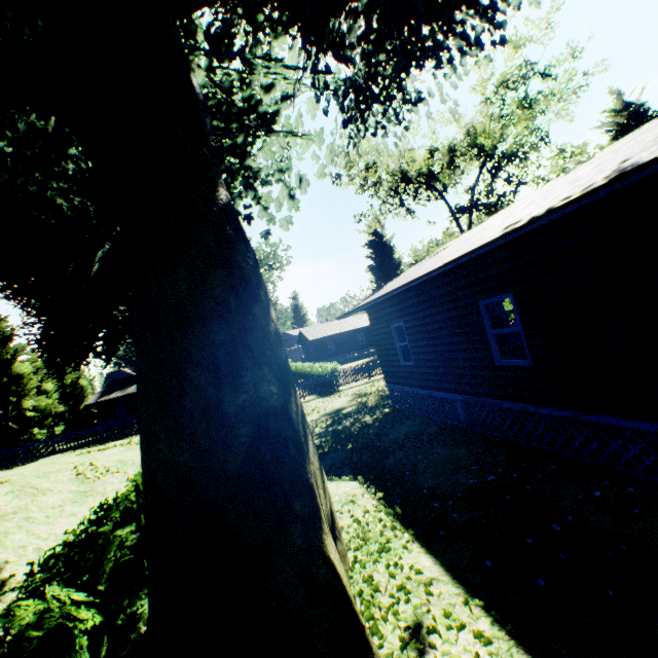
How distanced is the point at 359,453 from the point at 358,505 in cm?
401

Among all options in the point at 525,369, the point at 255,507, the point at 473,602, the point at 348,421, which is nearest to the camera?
the point at 255,507

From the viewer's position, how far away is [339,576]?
287 centimetres

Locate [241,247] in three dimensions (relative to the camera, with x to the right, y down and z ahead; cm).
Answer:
(-99, -92, 371)

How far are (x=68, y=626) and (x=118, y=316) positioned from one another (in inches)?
1523

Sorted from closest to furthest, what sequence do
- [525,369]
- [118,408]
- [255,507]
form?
1. [255,507]
2. [525,369]
3. [118,408]

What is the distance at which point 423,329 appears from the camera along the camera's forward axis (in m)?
10.6

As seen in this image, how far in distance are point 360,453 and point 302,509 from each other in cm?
727

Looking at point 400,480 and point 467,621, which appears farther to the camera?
point 400,480

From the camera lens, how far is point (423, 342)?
1083cm

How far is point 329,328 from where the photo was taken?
5191cm

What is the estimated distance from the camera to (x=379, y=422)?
12.6m

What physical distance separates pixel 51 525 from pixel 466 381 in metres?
11.3

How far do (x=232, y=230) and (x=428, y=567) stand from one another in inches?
185

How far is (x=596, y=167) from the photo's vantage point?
19.7 feet

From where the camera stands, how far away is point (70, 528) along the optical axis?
26.9 ft

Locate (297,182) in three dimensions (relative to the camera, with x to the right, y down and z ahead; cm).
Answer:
(-115, -538, 1208)

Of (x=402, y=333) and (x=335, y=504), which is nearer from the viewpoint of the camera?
(x=335, y=504)

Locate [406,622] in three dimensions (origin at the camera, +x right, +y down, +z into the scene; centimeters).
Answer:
(81, 306, 343)

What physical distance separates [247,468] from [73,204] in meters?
12.8

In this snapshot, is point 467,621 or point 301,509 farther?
point 467,621

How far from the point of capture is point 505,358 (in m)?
13.9

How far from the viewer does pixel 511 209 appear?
33.4 ft
